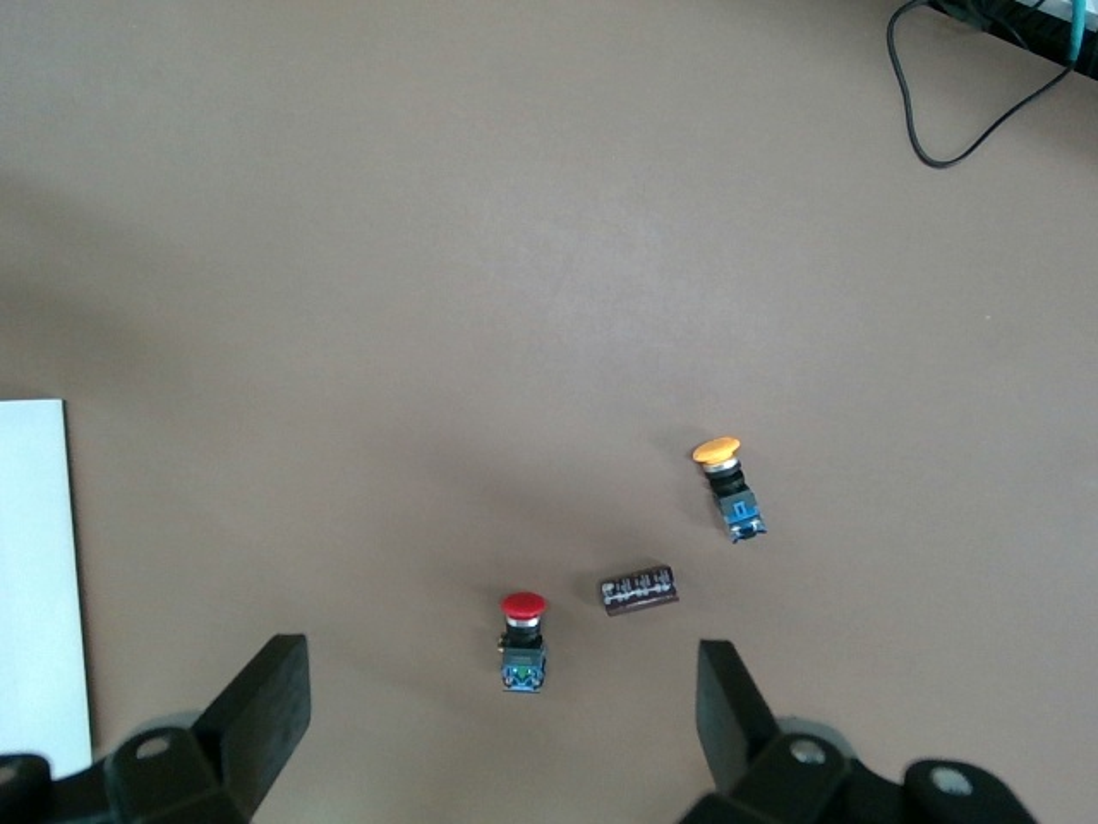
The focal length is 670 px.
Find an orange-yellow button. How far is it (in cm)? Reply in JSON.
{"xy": [717, 450], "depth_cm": 52.8}
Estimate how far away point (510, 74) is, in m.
0.550
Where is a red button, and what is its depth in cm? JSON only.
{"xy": [520, 605], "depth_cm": 56.3}
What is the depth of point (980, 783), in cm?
9.5
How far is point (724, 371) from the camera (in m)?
0.556
